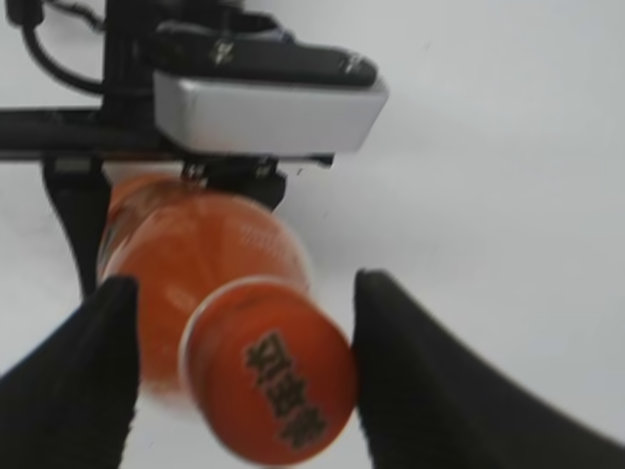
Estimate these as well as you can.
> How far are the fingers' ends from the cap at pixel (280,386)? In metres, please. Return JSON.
{"estimate_m": 0.018}
